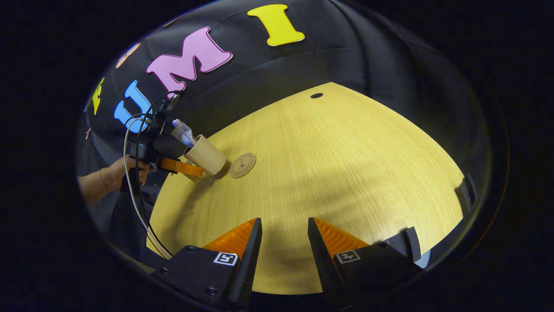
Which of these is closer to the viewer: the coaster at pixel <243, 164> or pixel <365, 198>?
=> Pixel <365, 198>.
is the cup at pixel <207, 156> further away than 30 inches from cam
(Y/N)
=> N.
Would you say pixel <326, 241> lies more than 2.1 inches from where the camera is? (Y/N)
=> Y.
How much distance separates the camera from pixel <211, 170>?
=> 12.8 inches.
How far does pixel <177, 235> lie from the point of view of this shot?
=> 11.4 inches.
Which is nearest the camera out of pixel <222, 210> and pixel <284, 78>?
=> Pixel <222, 210>.
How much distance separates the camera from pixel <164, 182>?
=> 26.4 inches.
